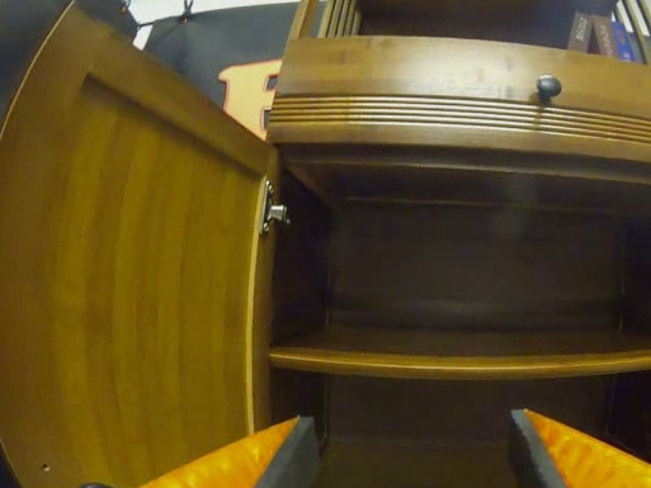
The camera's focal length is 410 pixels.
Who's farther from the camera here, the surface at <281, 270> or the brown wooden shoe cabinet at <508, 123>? the surface at <281, 270>
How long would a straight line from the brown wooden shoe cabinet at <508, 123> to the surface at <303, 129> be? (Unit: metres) about 0.211 metres
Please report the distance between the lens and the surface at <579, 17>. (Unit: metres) about 0.548 metres
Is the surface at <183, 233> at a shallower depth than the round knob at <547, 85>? yes
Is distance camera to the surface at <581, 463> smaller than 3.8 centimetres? no
